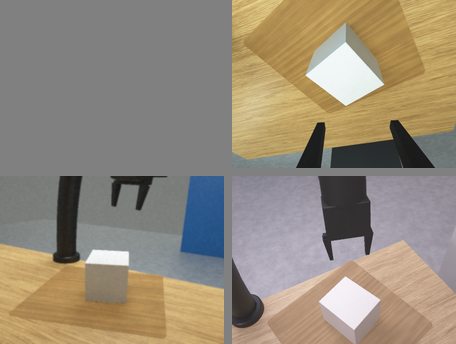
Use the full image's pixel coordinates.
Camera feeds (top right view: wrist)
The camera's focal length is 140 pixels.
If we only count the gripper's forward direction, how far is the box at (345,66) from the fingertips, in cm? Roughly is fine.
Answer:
about 11 centimetres
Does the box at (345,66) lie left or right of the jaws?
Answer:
left
